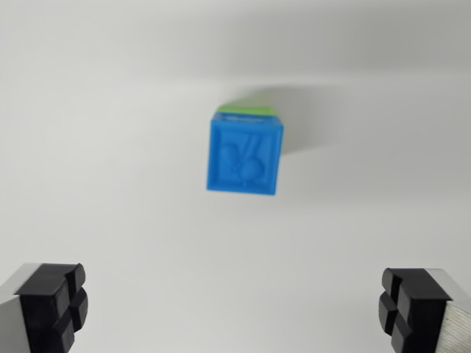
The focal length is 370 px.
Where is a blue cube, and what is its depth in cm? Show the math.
Pixel: (246, 134)
Edge pixels: (210, 147), (279, 152)
Span in the image = sqrt((279 - 210)**2 + (152 - 147)**2) = 69 px
Real span ~ 5.2 cm
Distance from the camera = focal length * real span / span in the image = 370 * 5.2 / 69 = 27.9 cm
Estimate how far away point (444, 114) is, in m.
0.37
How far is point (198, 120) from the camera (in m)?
0.38
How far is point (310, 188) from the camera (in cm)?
39.4
